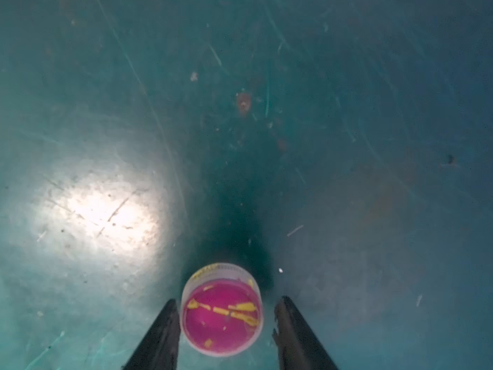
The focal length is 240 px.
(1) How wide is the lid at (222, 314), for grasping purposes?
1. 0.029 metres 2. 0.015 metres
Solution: 1. 0.029 metres
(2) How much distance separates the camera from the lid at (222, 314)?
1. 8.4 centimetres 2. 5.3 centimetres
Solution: 1. 8.4 centimetres
